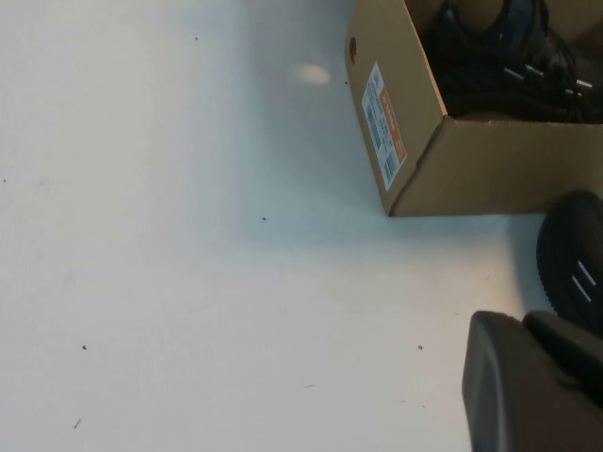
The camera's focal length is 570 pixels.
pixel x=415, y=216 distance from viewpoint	50.2 cm
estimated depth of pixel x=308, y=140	52.9 cm
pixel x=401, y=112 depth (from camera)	45.0 cm
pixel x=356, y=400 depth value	41.0 cm
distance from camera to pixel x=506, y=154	44.0 cm
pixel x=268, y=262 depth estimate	45.6 cm
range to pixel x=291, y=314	43.6 cm
